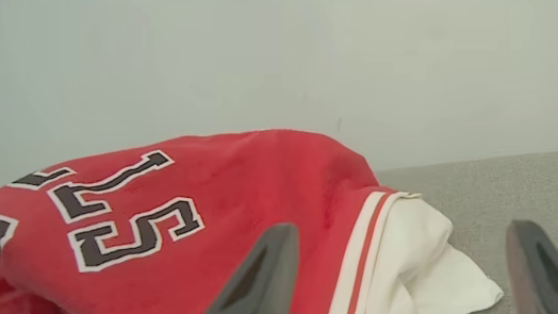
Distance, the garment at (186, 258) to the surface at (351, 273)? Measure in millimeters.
My estimate is 78 millimeters.
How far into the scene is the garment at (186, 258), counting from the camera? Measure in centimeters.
It's about 25.3 centimeters away.
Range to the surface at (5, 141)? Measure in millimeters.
798 millimeters or so.
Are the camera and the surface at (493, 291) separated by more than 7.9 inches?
yes
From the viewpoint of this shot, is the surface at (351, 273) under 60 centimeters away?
yes
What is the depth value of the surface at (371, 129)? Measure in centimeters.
The camera is 63.1 centimeters from the surface at (371, 129).
